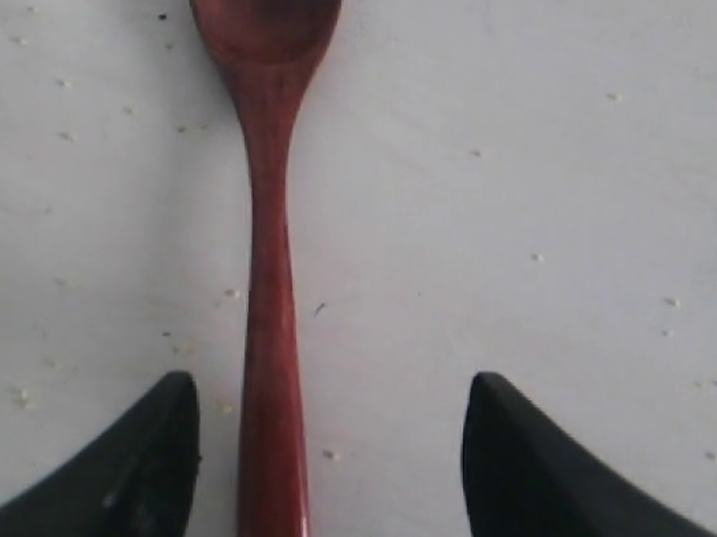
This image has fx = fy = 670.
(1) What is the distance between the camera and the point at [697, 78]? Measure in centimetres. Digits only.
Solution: 19.6
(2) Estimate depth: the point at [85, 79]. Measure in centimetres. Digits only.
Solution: 17.6
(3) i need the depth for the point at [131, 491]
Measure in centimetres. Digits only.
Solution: 8.0
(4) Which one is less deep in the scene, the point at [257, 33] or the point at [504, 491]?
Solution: point at [504, 491]
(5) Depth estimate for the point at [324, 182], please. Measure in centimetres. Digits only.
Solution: 17.4
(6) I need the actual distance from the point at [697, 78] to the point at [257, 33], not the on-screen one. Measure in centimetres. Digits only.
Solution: 12.6
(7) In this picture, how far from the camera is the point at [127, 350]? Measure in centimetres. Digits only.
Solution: 15.7
